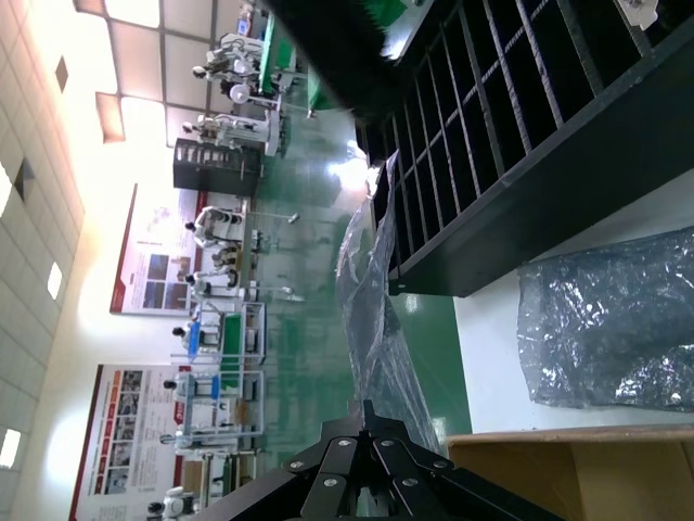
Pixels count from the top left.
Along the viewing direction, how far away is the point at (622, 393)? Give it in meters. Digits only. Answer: 0.39
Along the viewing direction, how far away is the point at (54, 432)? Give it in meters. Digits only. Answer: 5.85
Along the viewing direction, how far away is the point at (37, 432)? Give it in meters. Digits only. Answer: 5.77
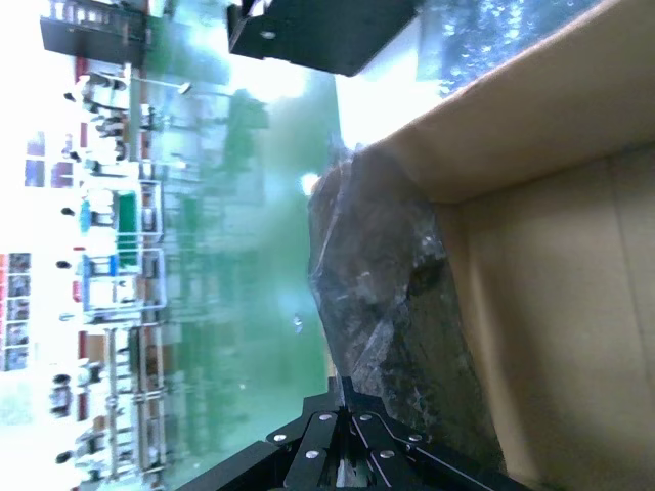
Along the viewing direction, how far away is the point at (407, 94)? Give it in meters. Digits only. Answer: 0.42
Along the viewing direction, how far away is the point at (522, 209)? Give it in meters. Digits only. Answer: 0.31
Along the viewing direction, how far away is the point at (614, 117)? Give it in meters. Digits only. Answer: 0.20
